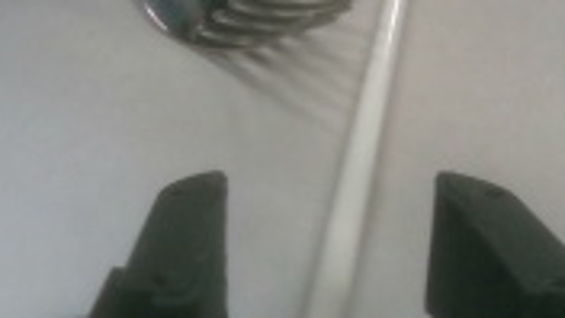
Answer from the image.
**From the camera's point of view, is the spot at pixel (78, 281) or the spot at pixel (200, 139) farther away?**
spot at pixel (200, 139)

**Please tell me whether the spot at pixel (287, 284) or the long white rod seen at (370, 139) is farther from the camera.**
long white rod seen at (370, 139)

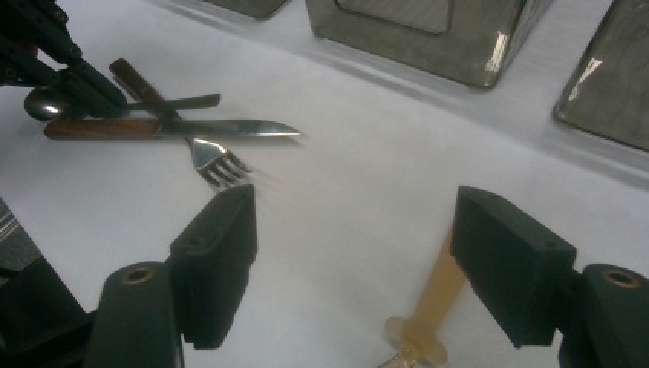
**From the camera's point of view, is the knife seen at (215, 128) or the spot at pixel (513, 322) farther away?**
knife seen at (215, 128)

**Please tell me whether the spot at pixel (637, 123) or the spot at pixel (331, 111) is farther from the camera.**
spot at pixel (331, 111)

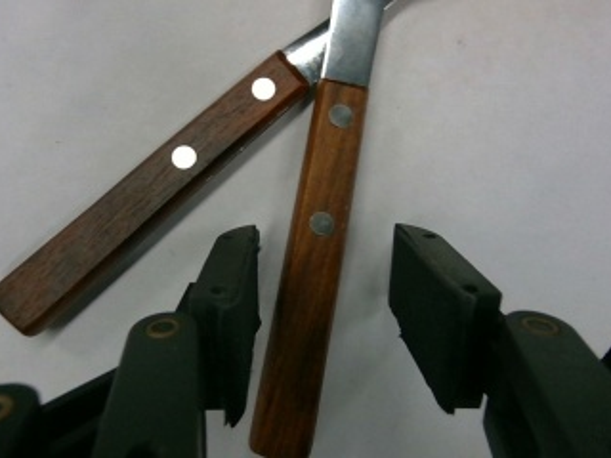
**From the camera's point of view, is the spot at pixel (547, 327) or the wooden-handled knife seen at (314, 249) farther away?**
wooden-handled knife seen at (314, 249)

